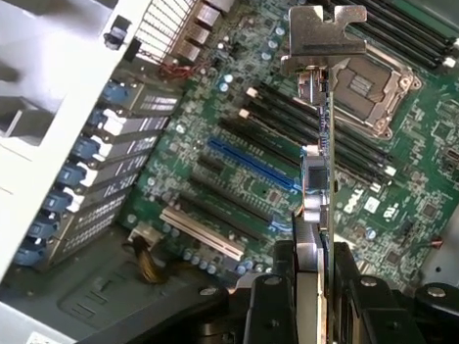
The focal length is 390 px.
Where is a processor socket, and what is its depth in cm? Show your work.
Position in the image: (374, 81)
Endpoints: (351, 122), (389, 55)
Span in pixels = sqrt((389 - 351)^2 + (122 - 55)^2) = 77 px
Real span ≈ 7.4 cm
Depth = focal length * real span / span in pixels = 390 * 7.4 / 77 = 37.5 cm
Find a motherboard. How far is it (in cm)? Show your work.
Position in the image: (424, 105)
Endpoints: (191, 75), (453, 210)
Span in pixels = sqrt((453 - 191)^2 + (210 - 75)^2) = 295 px
Real span ≈ 28.6 cm
Depth = focal length * real span / span in pixels = 390 * 28.6 / 295 = 37.8 cm
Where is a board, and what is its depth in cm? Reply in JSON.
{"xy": [391, 223], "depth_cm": 37.9}
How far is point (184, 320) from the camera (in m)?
0.096
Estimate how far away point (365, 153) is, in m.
0.369
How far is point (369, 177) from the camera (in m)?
0.372
